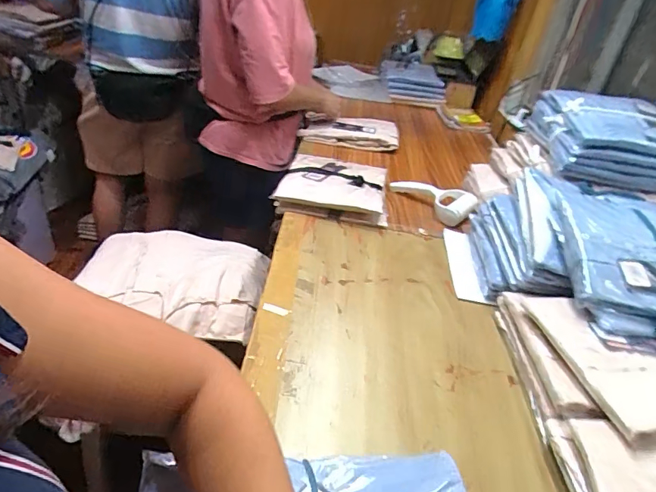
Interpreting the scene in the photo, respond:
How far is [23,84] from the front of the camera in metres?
1.880

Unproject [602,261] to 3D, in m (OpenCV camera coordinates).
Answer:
(0.363, 0.021, 0.573)

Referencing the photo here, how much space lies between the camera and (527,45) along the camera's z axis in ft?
4.867

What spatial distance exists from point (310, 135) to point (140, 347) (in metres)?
0.995

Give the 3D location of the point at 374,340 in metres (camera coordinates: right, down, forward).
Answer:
(0.064, 0.129, 0.595)

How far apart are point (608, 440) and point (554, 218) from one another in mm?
321

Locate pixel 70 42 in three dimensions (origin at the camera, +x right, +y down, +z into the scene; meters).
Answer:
(-0.869, -0.688, 1.462)

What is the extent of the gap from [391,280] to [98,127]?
1.372 meters

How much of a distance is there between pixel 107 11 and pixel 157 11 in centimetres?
14.3

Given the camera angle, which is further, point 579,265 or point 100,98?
point 100,98

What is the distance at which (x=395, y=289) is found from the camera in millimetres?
690

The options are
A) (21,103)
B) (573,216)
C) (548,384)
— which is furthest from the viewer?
(21,103)

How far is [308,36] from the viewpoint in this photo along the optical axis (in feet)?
3.300

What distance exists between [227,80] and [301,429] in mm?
882

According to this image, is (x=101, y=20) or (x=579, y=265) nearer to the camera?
(x=579, y=265)

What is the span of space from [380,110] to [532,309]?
1.301 metres

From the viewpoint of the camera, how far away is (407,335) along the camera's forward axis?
0.607m

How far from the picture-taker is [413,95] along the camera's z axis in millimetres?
1711

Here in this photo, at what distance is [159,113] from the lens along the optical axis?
57.69 inches

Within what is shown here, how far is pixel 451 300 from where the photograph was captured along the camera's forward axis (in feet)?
2.267

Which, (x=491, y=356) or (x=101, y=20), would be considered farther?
(x=101, y=20)

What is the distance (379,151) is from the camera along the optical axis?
120.8cm

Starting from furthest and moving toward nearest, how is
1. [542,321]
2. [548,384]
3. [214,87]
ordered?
[214,87]
[542,321]
[548,384]
